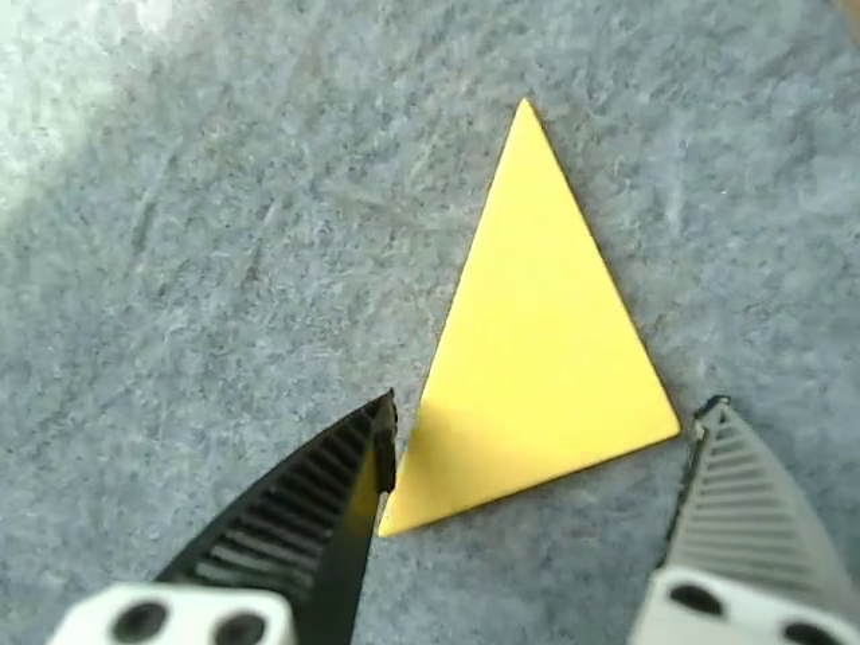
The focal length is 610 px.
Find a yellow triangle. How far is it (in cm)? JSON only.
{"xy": [542, 390], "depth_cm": 12.1}
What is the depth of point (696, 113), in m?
0.11
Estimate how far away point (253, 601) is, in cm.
7.3
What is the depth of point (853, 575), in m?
0.13
